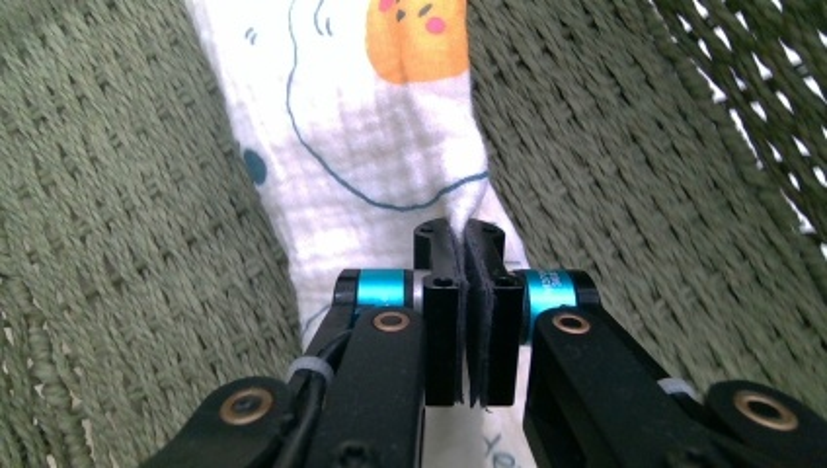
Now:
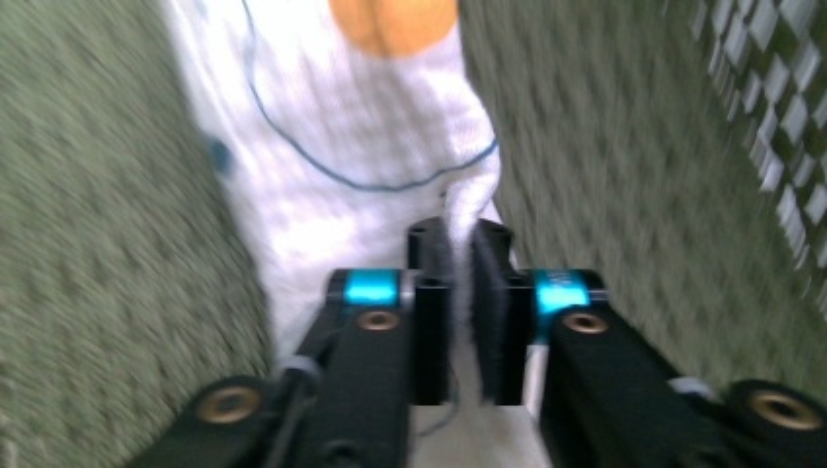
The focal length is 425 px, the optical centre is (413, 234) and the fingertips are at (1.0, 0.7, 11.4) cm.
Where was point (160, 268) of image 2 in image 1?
[189, 255]
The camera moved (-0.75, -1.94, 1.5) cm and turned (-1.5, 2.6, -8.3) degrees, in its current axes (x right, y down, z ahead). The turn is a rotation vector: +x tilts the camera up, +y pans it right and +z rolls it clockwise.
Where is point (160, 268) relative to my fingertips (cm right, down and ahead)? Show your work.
Match in image 1: (189, 255)
Lens distortion: small
With the camera's turn undone = (189, 255) rotated by (1.5, -2.6, 8.3) degrees = (164, 209)
Parallax in y = 209 - 268 = -59 px
Pixels from centre = 209 - 234 = -25 px
Depth = (focal length * move down - pixels from centre * move ahead) / parallax = (425 * (-1.94) - (-25) * 1.5) / (-59) = (-824.5 - (-37.5)) / (-59) = -787 / (-59) = 13.3 cm
Right of the camera = (x - centre x) * depth / focal length = (160 - 413) * 13.3 / 425 = -7.9 cm
Down from the camera = (y - centre y) * depth / focal length = (268 - 234) * 13.3 / 425 = 1.1 cm
From the fingertips = (right, down, depth) - fingertips = (-7.9, 1.1, 13.3) - (1.0, 0.7, 11.4) = (-8.9, 0.4, 1.9) cm
Between the fingers? no
